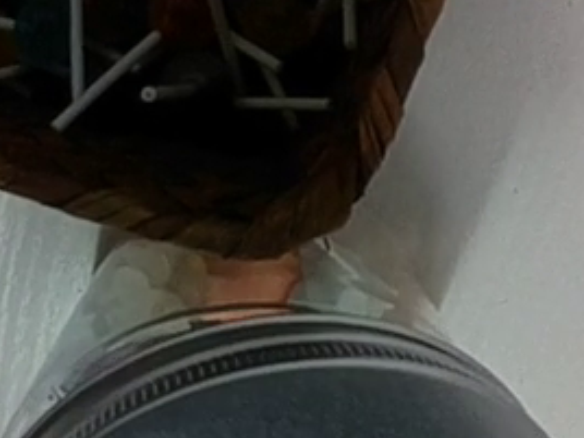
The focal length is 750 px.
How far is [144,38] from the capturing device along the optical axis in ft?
0.46

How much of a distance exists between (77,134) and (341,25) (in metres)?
0.06

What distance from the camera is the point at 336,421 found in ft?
0.26

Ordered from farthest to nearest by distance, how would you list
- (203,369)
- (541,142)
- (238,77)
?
(541,142), (238,77), (203,369)

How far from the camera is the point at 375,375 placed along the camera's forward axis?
0.08 m

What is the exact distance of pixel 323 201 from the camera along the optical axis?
0.10 metres

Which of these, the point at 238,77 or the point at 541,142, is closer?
the point at 238,77

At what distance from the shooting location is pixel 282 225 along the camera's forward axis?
3.84 inches

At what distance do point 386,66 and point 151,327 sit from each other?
48 millimetres

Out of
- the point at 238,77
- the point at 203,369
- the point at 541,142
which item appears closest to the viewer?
the point at 203,369

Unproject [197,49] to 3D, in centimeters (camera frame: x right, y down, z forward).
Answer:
(-1.8, -3.3, 14.4)

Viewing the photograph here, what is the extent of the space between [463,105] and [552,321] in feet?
0.21

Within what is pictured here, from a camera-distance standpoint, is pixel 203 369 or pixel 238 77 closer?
pixel 203 369

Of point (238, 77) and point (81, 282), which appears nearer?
point (238, 77)

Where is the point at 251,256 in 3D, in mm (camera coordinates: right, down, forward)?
(-5, 5, 98)

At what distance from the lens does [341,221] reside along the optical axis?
98 millimetres

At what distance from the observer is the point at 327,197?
97mm

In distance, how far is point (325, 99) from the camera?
0.15 m

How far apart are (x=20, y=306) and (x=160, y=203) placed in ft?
0.33

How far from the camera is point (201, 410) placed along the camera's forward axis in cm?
7.8

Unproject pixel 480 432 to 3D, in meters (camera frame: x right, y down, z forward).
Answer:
(0.022, 0.025, 0.084)

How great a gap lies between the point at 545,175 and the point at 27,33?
125mm
